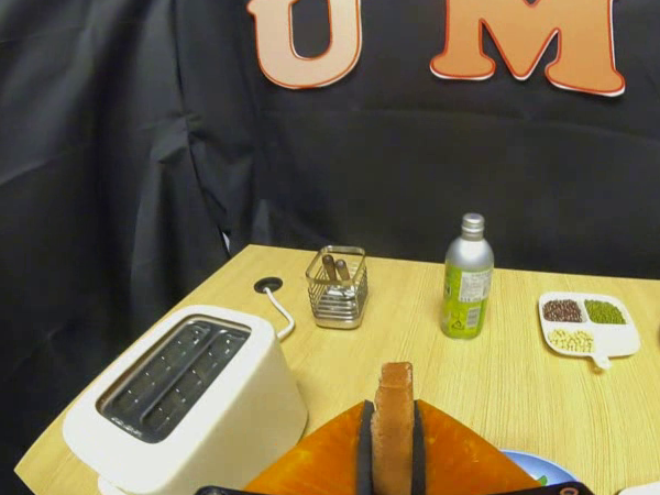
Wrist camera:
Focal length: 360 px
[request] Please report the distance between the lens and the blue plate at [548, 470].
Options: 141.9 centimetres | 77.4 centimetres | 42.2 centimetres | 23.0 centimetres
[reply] 23.0 centimetres
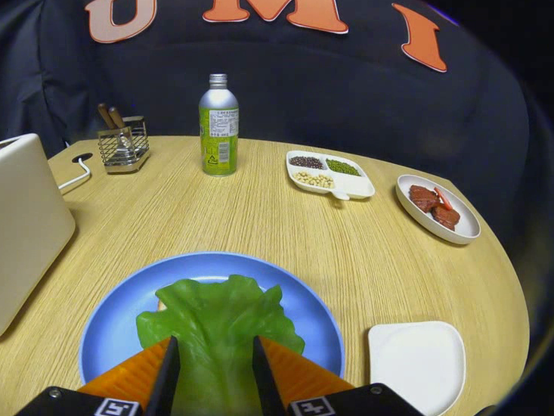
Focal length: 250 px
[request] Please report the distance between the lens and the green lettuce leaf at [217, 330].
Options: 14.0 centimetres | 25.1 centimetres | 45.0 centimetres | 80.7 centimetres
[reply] 14.0 centimetres
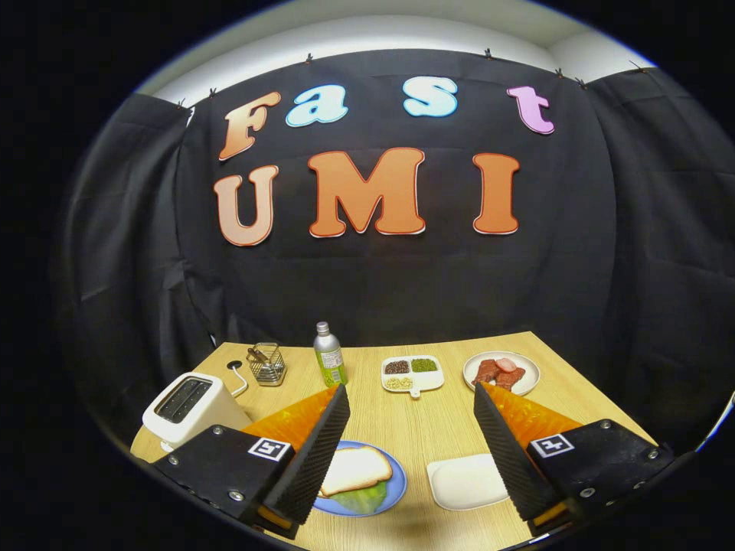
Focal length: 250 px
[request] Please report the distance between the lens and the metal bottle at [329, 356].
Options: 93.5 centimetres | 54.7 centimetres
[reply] 54.7 centimetres
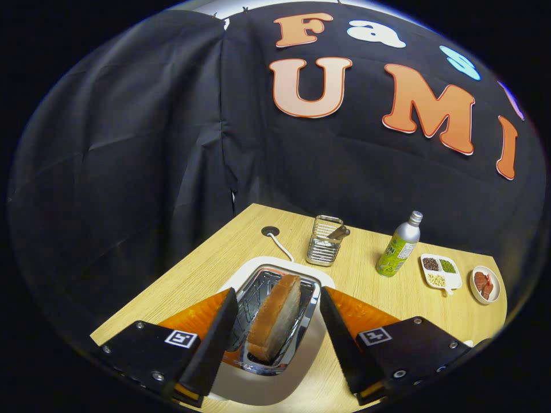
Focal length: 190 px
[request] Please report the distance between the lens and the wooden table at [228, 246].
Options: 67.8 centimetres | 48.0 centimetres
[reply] 48.0 centimetres
